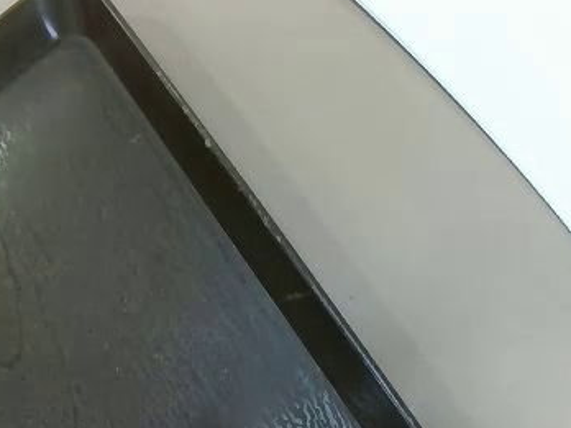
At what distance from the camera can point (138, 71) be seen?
0.26 metres

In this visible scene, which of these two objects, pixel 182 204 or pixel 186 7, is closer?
pixel 182 204

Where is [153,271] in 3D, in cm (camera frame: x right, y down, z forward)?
(-5.7, 2.4, 25.0)

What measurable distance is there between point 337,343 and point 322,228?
0.06 metres

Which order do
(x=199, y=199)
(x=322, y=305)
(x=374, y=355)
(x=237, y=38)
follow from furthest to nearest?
(x=237, y=38) > (x=199, y=199) > (x=374, y=355) > (x=322, y=305)

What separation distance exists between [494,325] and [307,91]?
0.13m

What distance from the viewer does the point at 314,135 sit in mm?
262

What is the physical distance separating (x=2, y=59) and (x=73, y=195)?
92mm

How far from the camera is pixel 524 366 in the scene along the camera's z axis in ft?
0.74

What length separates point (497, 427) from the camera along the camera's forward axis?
0.726ft

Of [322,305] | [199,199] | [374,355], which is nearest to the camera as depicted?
[322,305]

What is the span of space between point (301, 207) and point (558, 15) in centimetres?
16.3

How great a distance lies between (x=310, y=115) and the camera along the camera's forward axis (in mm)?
265

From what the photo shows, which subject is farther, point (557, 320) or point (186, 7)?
point (186, 7)

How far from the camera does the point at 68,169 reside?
268mm

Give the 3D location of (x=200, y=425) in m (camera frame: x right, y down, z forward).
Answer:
(-0.035, 0.087, 0.231)

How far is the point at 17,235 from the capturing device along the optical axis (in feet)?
0.87

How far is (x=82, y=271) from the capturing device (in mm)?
254

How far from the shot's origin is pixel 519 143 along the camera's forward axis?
250 mm

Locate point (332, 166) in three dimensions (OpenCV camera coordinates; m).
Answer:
(0.020, -0.021, 0.257)

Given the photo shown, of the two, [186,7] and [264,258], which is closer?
[264,258]

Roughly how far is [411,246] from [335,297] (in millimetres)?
38

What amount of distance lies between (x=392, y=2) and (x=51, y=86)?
174 mm
